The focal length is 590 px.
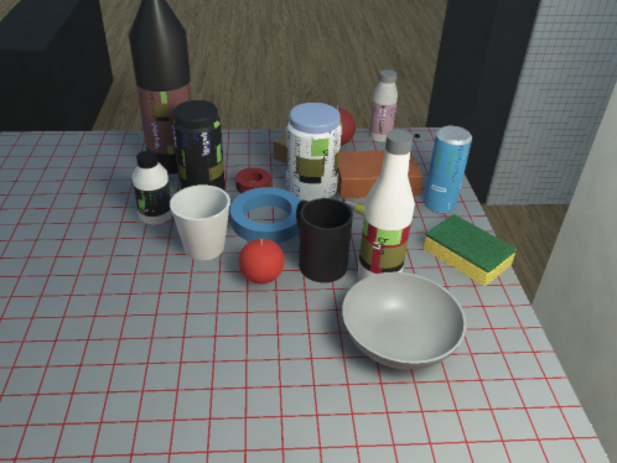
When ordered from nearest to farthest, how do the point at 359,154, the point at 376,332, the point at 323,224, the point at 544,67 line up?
the point at 376,332, the point at 323,224, the point at 359,154, the point at 544,67

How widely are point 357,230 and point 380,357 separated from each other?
0.285 meters

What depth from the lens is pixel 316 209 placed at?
82.5cm

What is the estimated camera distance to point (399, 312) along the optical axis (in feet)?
2.553

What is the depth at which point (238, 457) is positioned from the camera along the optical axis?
61.8cm

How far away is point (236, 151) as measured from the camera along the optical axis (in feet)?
3.558

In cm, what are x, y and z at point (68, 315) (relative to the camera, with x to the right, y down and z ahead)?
(-31.0, 10.8, 76.1)

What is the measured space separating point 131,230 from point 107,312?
169mm

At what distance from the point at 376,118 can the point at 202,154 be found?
36.5 cm

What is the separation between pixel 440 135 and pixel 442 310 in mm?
276

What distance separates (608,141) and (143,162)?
2.960ft

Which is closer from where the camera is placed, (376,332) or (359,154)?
(376,332)

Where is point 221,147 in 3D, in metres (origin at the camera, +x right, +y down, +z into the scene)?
(-0.137, -0.131, 0.924)

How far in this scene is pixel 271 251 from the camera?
78.9cm

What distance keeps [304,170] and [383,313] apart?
0.897 ft

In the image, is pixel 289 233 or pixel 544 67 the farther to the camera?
pixel 544 67

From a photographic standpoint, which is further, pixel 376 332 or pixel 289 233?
pixel 289 233

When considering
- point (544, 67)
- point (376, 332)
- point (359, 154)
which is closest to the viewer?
point (376, 332)

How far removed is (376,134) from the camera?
3.682 feet

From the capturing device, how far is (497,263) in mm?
822

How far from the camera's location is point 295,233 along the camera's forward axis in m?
0.898

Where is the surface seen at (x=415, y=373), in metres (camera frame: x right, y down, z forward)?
(0.127, 0.168, 0.711)

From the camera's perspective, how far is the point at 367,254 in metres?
0.775
